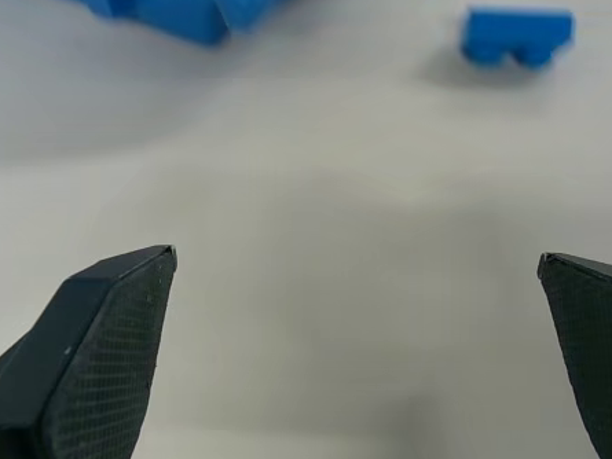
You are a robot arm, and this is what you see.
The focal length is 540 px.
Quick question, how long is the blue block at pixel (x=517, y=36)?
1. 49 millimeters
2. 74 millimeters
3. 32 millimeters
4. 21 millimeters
3. 32 millimeters
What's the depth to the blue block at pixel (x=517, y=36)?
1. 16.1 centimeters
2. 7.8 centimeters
1. 16.1 centimeters
